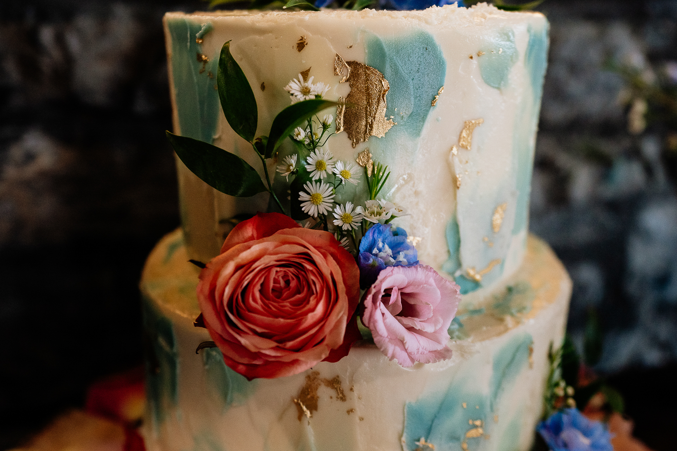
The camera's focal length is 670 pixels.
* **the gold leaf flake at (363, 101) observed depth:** 0.278 metres
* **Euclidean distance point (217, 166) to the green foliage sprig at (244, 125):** 0.020 metres
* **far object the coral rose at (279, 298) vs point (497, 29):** point (497, 29)
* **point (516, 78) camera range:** 0.308 metres
